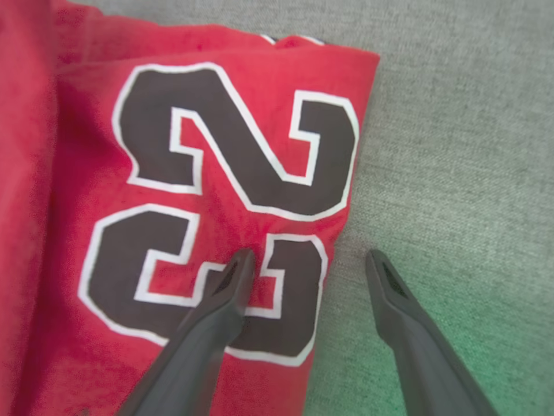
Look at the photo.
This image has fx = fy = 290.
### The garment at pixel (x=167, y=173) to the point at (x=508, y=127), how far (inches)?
4.5 inches

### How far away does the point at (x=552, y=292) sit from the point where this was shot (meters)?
0.080 meters

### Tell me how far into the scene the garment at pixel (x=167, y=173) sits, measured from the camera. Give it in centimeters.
9.3 centimeters

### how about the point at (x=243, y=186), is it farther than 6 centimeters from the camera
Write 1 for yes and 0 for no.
1

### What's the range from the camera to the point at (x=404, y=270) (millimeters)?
94 millimeters

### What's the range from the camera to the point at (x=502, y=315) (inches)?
3.3 inches

